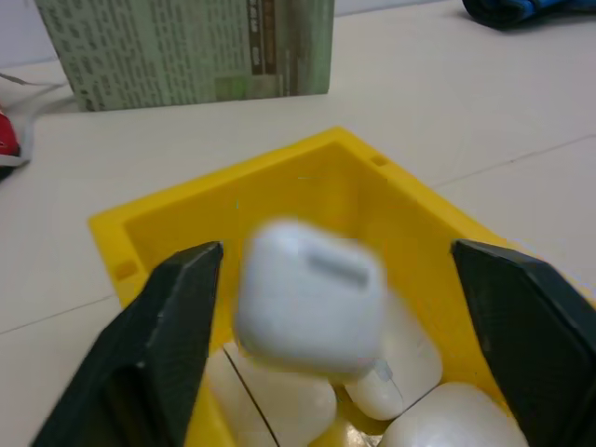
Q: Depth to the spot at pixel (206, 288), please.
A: Somewhere near 3.3 in.
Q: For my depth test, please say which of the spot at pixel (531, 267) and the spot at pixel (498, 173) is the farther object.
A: The spot at pixel (498, 173) is farther.
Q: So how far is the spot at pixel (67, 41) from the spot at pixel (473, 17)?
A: Close to 23.4 in.
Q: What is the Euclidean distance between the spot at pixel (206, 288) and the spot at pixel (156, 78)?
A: About 14.8 in, straight-line.
